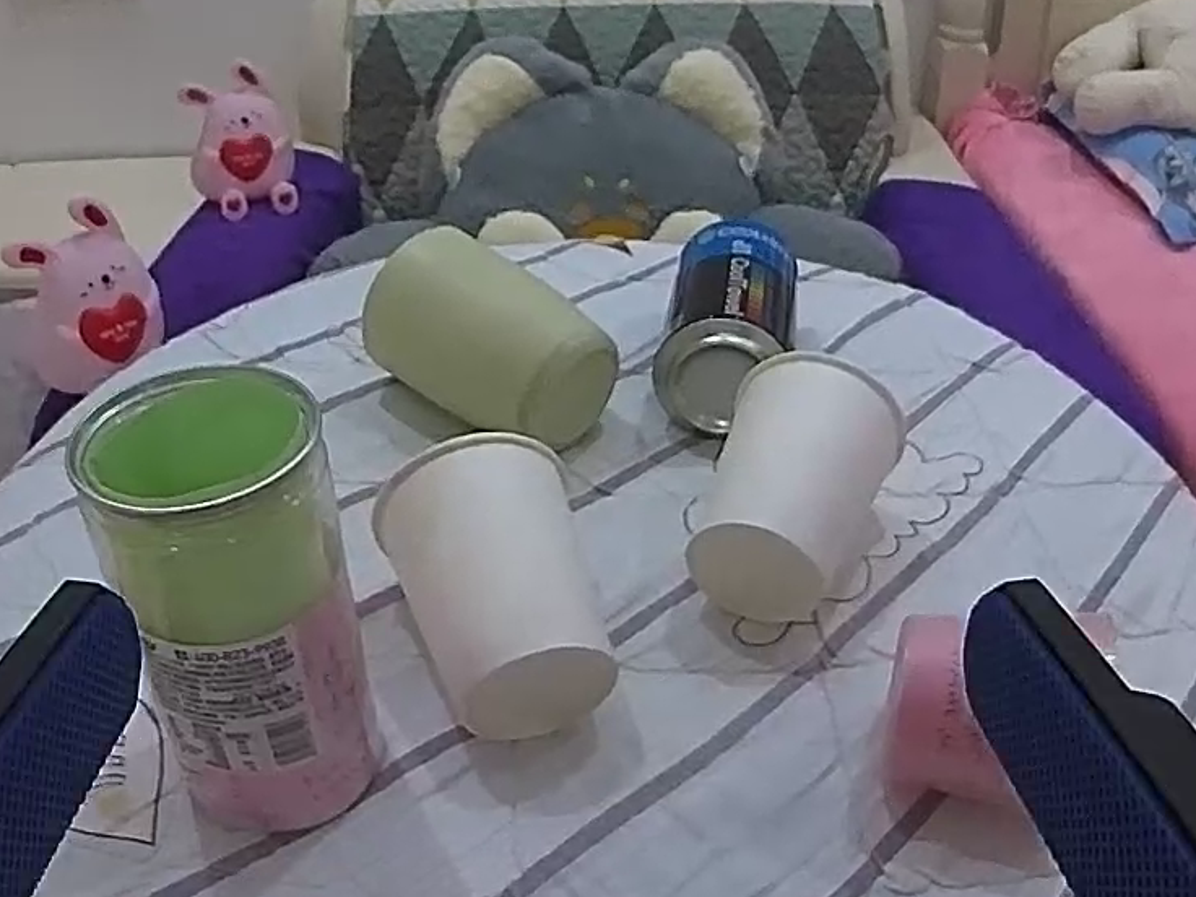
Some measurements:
If a box is put right beside the metal can near (733,277) on its left-hand side in the picture, is it horizontally closer to the pink cup near (933,746) than the metal can near (733,277) is?
no
Is it false that the pink cup near (933,746) sits right of the photo's centre?
no
